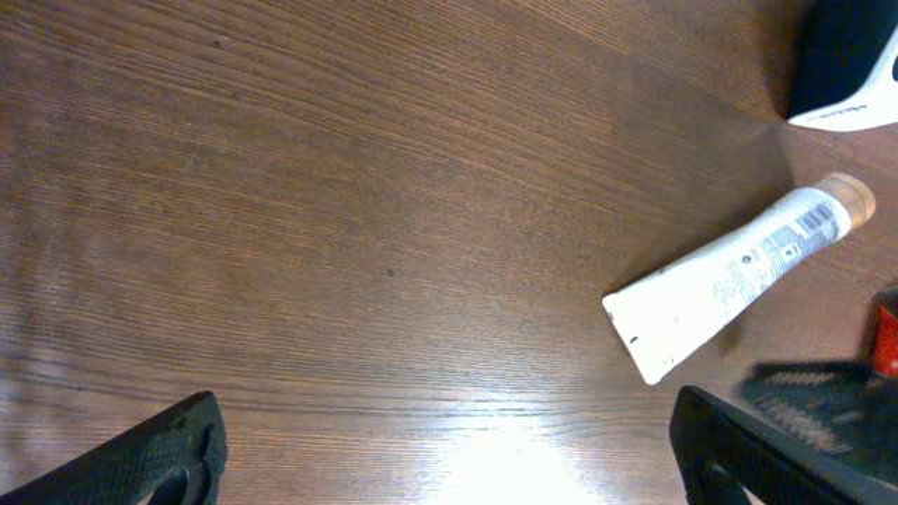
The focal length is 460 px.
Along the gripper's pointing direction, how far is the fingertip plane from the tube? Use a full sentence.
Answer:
Looking down the gripper's axis, the fingertips are behind the tube by 222 mm.
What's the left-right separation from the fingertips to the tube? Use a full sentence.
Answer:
The left-right offset of the tube with respect to the end effector is 171 mm right.
